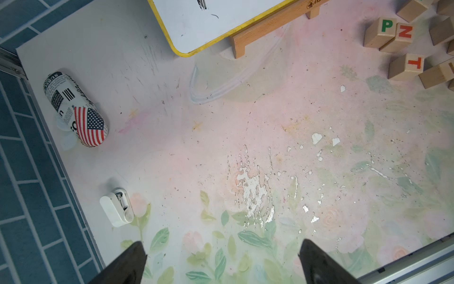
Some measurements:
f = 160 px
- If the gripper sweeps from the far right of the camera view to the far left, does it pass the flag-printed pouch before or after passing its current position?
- After.
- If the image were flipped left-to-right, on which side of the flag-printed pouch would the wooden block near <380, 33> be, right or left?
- Left.
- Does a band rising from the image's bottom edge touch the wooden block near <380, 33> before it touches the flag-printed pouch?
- No.
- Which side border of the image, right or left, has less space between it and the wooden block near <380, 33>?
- Right.
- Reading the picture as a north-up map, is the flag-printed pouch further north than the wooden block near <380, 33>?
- No.
